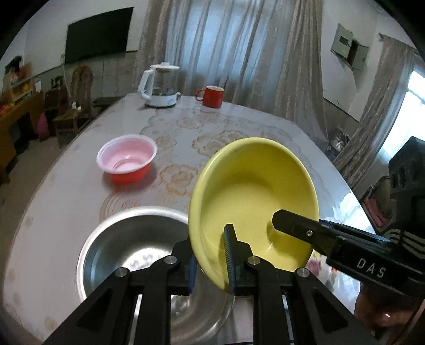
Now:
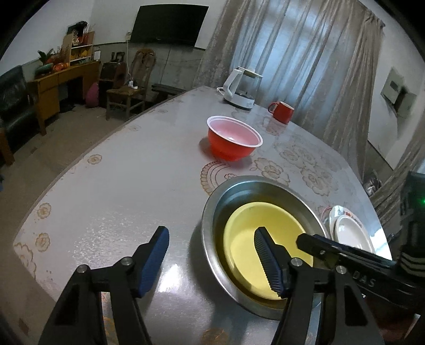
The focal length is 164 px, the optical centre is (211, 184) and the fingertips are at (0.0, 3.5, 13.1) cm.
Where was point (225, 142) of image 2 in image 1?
[111, 173]
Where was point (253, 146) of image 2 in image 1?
[144, 164]
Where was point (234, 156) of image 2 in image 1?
[130, 180]
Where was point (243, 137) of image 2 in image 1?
[139, 155]
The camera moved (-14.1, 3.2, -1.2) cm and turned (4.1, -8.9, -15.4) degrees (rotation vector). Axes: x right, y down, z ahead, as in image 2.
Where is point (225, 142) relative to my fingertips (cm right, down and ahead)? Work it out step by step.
Same point in image 1: (111, 173)
Lens distortion: too large to triangulate
Depth by eye ≈ 26.8 cm
Right of the camera ≈ 2.3 cm
Down from the camera ≈ -7.2 cm
From the fingertips = (right, down, depth) - fingertips = (2.3, -7.2, 26.8) - (0.0, 3.5, 13.1) = (2.3, -10.7, 13.7) cm
Would the fingertips close on that exact spot? no
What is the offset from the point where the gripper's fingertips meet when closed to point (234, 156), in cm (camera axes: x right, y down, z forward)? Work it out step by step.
Same point in image 1: (130, 180)
Lens distortion: too large to triangulate
Depth by eye ≈ 29.7 cm
Right of the camera ≈ 4.2 cm
Down from the camera ≈ -5.3 cm
From the fingertips = (right, down, depth) - fingertips = (4.2, -5.3, 29.7) - (0.0, 3.5, 13.1) = (4.2, -8.8, 16.6) cm
Would the fingertips close on that exact spot? no
